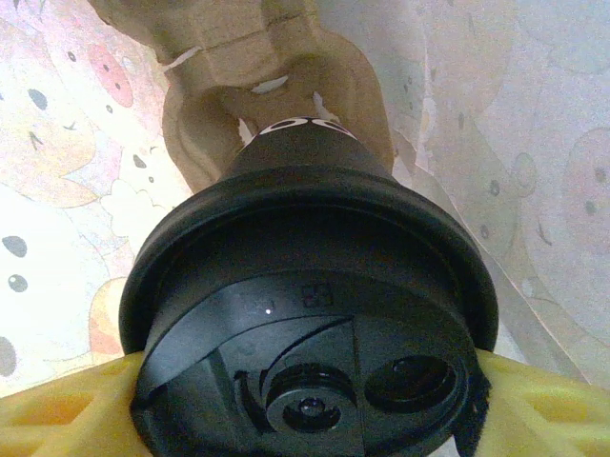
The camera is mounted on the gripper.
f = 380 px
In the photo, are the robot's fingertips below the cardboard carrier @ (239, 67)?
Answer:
yes
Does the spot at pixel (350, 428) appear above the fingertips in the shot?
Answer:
no
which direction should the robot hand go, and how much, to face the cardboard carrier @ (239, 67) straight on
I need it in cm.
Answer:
left: 3.0 centimeters, up: 6.4 centimeters
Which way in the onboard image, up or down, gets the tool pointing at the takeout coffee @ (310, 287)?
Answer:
up
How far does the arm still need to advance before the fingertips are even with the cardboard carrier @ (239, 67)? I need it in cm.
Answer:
around 11.7 centimeters
